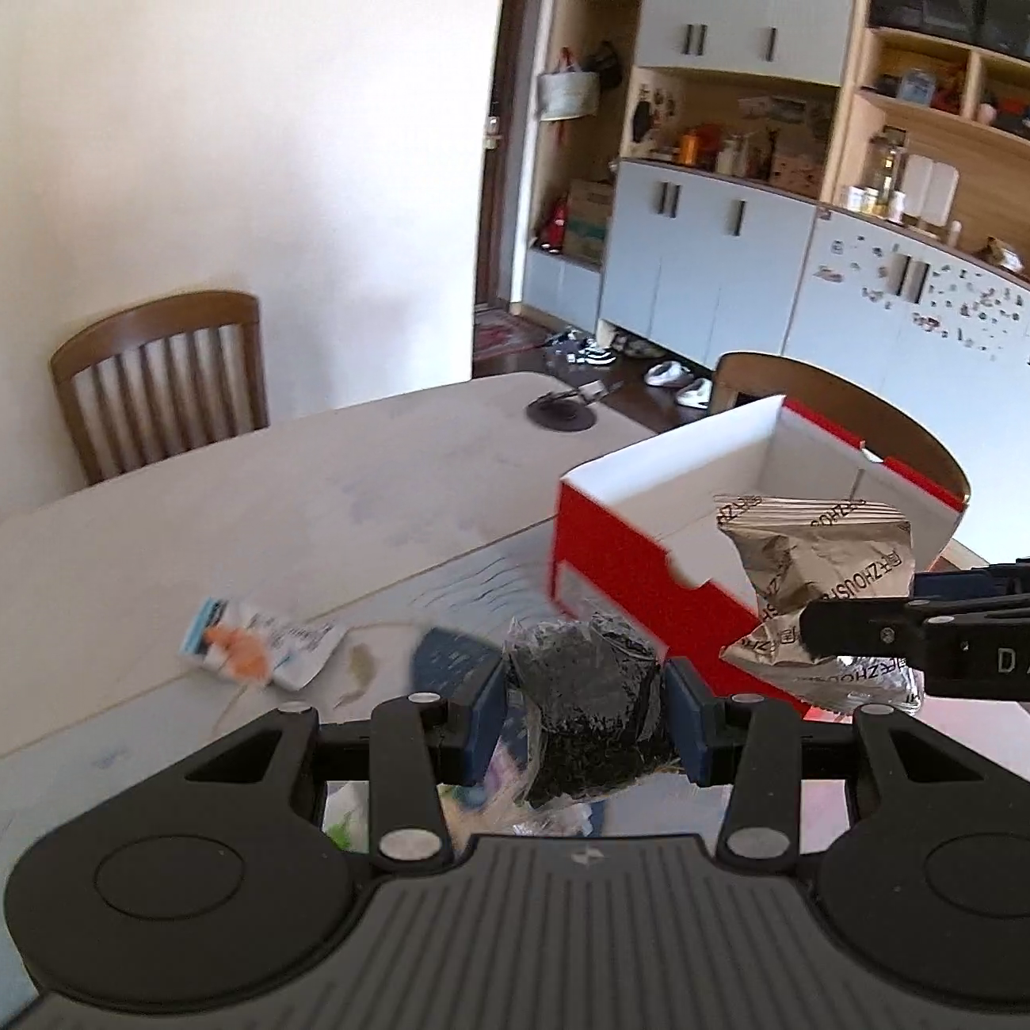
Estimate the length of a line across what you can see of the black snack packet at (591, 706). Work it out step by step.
Actual size ≈ 4.4 cm
Edges: (578, 622), (605, 794)
Size in pixels = sqrt((605 - 578)^2 + (794 - 622)^2) = 174 px
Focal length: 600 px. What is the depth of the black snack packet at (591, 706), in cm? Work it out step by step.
Depth = focal length * actual size / size in pixels = 600 * 4.4 / 174 = 15.2 cm
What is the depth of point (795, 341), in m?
2.027
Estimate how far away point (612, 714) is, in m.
0.138
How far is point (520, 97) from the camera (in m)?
2.461
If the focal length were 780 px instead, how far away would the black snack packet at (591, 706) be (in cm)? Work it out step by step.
Depth = focal length * actual size / size in pixels = 780 * 4.4 / 174 = 19.7 cm
